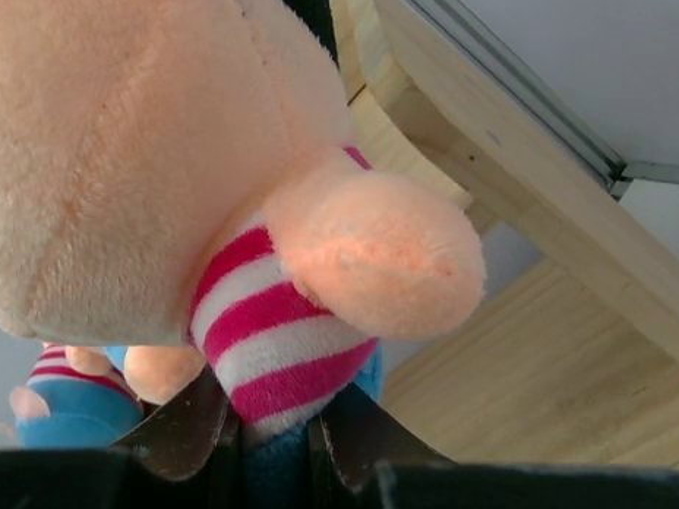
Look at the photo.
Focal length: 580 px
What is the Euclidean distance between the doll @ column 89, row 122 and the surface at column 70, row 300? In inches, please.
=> In the real scene, the doll @ column 89, row 122 and the surface at column 70, row 300 are separated by 1.2in, point to point.
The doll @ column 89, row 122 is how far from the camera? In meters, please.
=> The doll @ column 89, row 122 has a depth from the camera of 0.081m.
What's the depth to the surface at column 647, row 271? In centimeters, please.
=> Seen from the camera, the surface at column 647, row 271 lies at a depth of 27.3cm.
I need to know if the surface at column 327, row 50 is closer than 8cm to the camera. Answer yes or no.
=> No
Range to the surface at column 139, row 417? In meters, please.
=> From the viewpoint of this photo, the surface at column 139, row 417 is 0.350m away.
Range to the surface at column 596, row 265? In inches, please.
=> The distance between the lens and the surface at column 596, row 265 is 9.1in.
